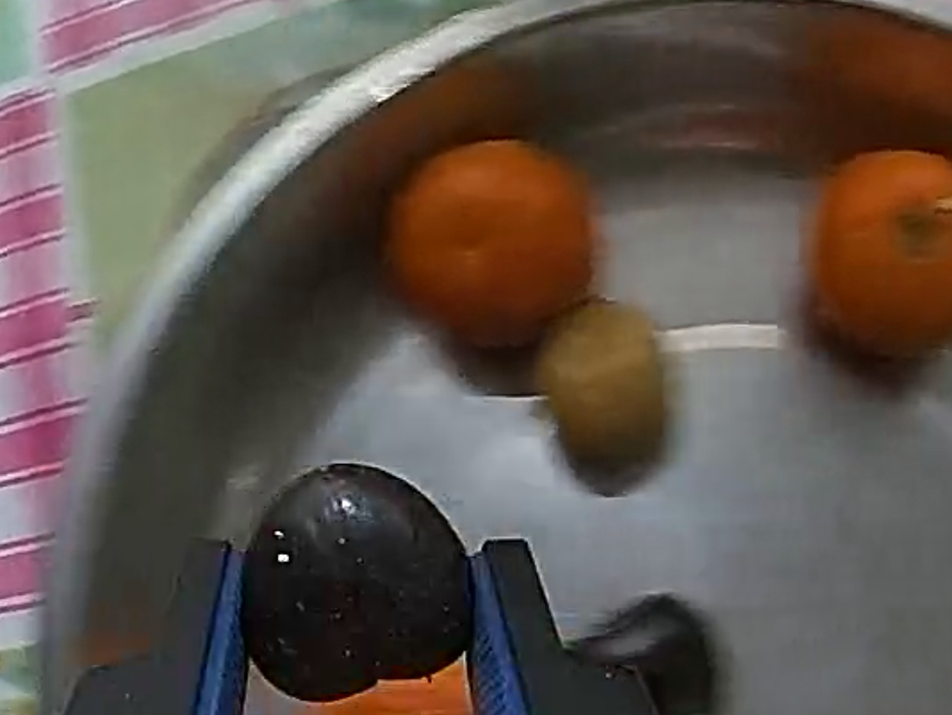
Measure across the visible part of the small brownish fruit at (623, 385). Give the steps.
Physical size ≈ 2.3 cm
Endpoints: (551, 422), (671, 362)
Apparent size = √((671 - 551)² + (422 - 362)²) = 134 px
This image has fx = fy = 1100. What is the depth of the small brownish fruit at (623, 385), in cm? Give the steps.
Distance from the camera = focal length · physical size / apparent size = 1100 · 2.3 / 134 = 18.9 cm
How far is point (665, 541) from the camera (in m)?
0.189
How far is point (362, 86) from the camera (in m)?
0.198
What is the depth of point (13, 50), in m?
0.262
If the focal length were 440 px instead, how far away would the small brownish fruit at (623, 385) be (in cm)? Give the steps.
Distance from the camera = focal length · physical size / apparent size = 440 · 2.3 / 134 = 7.6 cm
